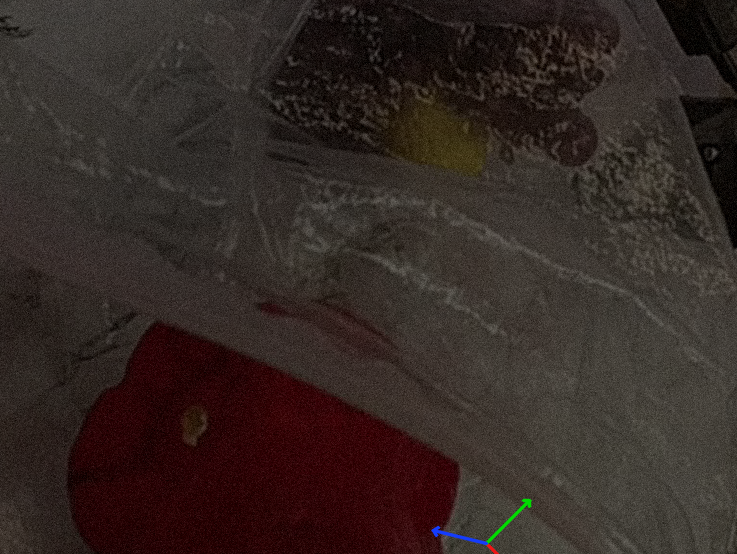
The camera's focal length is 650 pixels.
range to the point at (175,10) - 22.4 centimeters
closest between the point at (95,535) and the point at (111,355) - the point at (95,535)
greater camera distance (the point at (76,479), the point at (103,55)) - the point at (103,55)
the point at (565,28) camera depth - 19.9 centimeters
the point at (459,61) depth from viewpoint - 18.8 centimeters
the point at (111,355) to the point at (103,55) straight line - 10.2 centimeters
